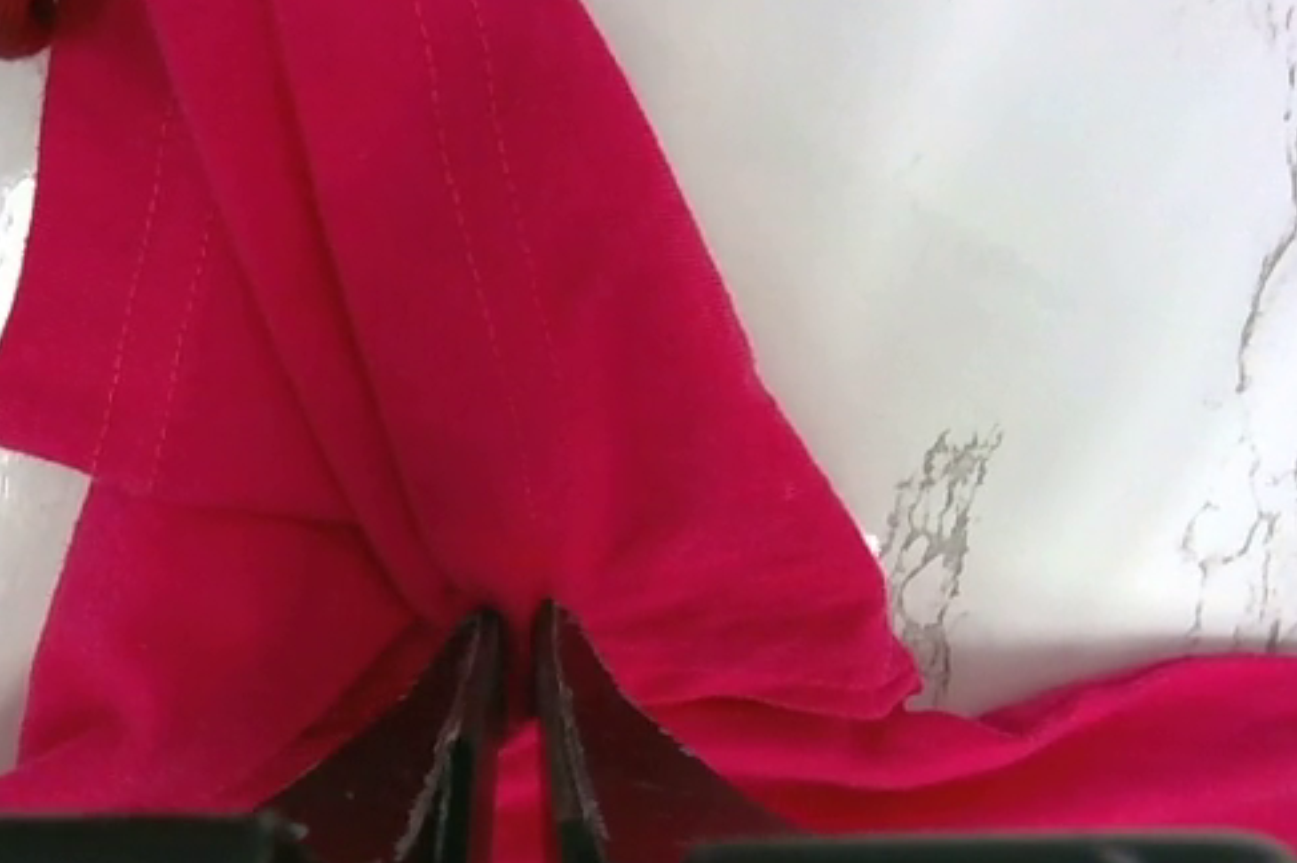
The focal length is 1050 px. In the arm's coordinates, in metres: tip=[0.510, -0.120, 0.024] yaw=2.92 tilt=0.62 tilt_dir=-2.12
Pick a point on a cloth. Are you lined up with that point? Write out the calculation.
Cloth: at (376, 331)
Spot straight below the gripper: (512, 638)
Gap right in the picture ≈ -0.018 m
Gap up in the picture ≈ 0.044 m
Picture right, in the arm's axes = (cos(yaw), sin(yaw)) = (cos(2.92), sin(2.92)) = (-0.976, 0.220)
Picture up, in the arm's axes = (-sin(yaw), cos(yaw)) = (-0.220, -0.976)
Move = gap right × picture right + gap up × picture up = -0.018 × (-0.976, 0.220) + 0.044 × (-0.220, -0.976) = (0.008, -0.047) m
New position = tip + move = (0.510, -0.120) + (0.008, -0.047) = (0.518, -0.167) m
Length of the move = √(0.008² + (-0.047)²) = 0.048 m
Lined up (within 0.02 m)? 0.048 ≥ 0.02, so no
